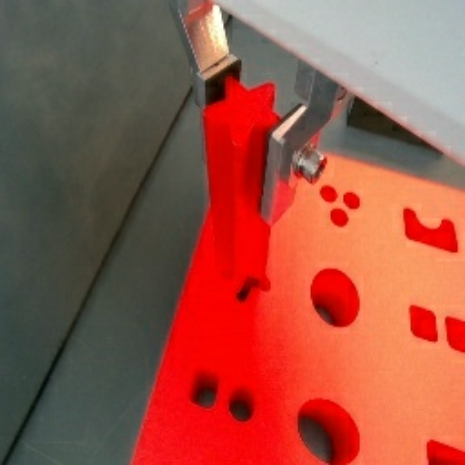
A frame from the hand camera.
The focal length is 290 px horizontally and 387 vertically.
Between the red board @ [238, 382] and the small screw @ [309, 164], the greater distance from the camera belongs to the red board.
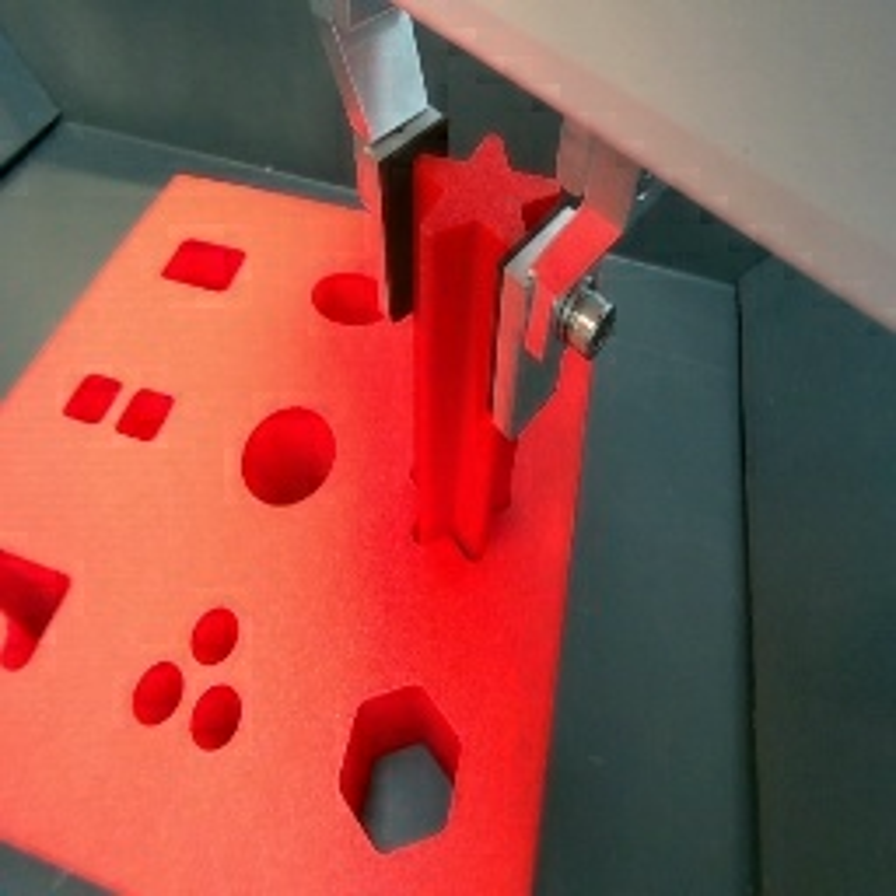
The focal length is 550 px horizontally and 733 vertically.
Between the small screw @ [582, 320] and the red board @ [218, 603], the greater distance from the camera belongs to the red board.
